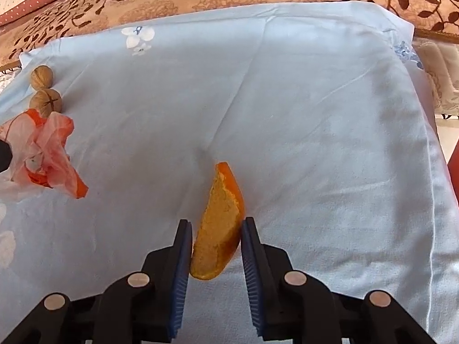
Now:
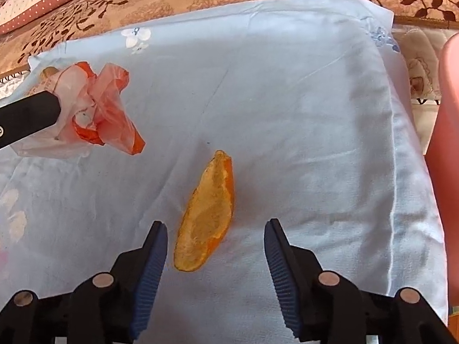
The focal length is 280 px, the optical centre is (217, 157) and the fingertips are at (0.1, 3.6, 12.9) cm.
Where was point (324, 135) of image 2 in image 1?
[356, 163]
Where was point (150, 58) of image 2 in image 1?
[153, 62]
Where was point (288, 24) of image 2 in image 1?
[308, 32]
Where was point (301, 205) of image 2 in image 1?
[335, 243]
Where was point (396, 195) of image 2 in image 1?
[434, 234]
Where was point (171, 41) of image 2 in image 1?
[176, 43]
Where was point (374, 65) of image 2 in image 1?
[404, 85]
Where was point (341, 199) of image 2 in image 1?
[377, 237]
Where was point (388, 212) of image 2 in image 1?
[428, 253]
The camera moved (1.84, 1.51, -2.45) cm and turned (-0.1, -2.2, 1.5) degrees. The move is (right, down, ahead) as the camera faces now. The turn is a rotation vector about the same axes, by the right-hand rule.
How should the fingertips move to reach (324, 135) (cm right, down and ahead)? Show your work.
Match in image 1: (356, 163)
Lens distortion: too large to triangulate
Depth ≈ 17.3 cm
Right of the camera ≈ 7.0 cm
Down from the camera ≈ -1.4 cm
From the fingertips = (right, down, depth) − fingertips = (7.0, -1.4, 17.3) − (0.1, 3.6, 12.9) = (6.9, -5.0, 4.4) cm
If I closed now, would that point be between the fingertips? no
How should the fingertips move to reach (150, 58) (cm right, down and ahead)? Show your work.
Match in image 1: (153, 62)
Lens distortion: too large to triangulate
Depth ≈ 29.3 cm
Right of the camera ≈ -7.5 cm
Down from the camera ≈ -11.1 cm
From the fingertips = (right, down, depth) − fingertips = (-7.5, -11.1, 29.3) − (0.1, 3.6, 12.9) = (-7.6, -14.7, 16.4) cm
If I closed now, would that point be between the fingertips? no
